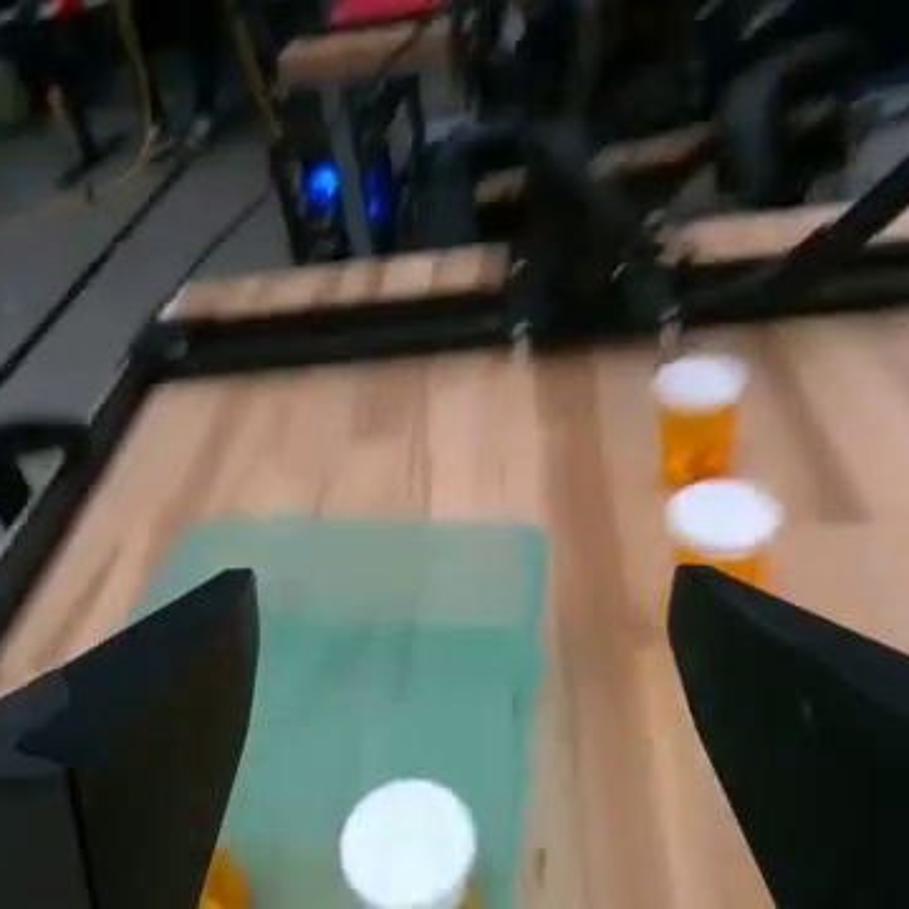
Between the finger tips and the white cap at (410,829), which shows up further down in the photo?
The white cap at (410,829).
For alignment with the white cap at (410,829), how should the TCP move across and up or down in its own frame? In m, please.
0.007 metres to the left and 0.152 metres down.
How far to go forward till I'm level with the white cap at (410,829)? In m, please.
Approximately 0.118 metres.
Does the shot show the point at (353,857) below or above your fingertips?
Below.
